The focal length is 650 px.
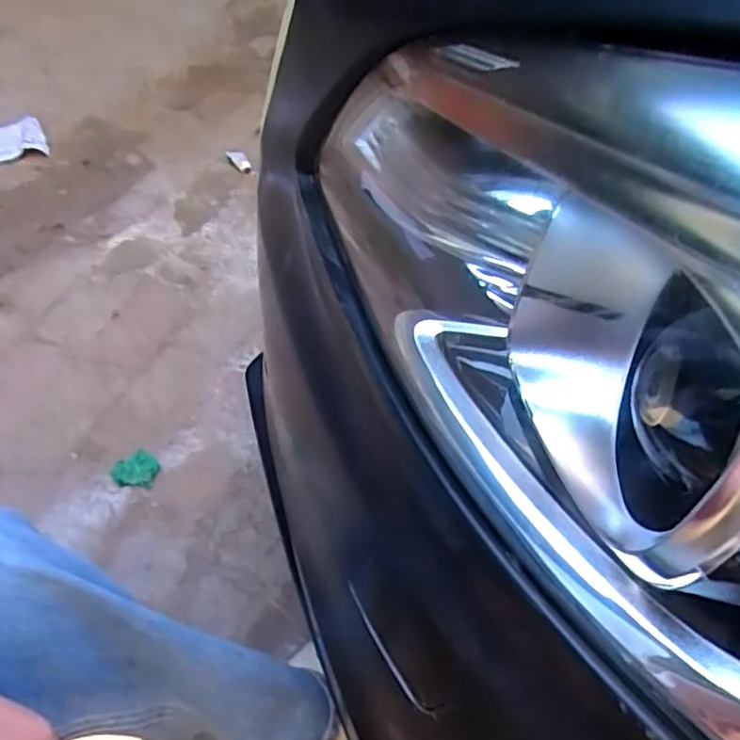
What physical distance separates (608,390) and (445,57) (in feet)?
0.456

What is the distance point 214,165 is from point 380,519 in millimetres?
1683

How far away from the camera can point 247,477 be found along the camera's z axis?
3.229ft

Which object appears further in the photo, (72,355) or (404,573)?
(72,355)

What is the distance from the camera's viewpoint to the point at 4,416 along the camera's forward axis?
103.7 cm

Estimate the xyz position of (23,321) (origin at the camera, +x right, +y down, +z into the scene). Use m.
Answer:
(-0.647, -0.090, 1.206)

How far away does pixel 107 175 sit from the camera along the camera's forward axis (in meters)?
1.622

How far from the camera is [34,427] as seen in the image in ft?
3.323

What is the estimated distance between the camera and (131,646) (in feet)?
1.395

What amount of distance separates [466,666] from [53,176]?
1756 mm

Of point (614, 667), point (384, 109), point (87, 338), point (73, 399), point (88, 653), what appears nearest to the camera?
point (614, 667)

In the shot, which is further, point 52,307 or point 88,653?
point 52,307

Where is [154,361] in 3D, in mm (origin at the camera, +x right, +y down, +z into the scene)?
(-385, -14, 1158)

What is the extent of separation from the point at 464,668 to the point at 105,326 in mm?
1134

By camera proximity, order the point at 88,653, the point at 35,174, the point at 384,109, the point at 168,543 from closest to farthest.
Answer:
the point at 384,109
the point at 88,653
the point at 168,543
the point at 35,174

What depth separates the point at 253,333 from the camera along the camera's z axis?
121.6 cm

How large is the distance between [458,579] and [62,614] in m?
0.254

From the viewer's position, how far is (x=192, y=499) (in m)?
0.938

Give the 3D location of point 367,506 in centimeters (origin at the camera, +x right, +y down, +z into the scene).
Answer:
(-0.1, 6.1, 28.8)

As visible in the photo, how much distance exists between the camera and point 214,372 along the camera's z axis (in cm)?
114.3

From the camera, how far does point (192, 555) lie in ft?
2.892

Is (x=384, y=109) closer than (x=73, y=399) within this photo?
Yes

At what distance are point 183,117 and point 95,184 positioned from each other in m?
0.557
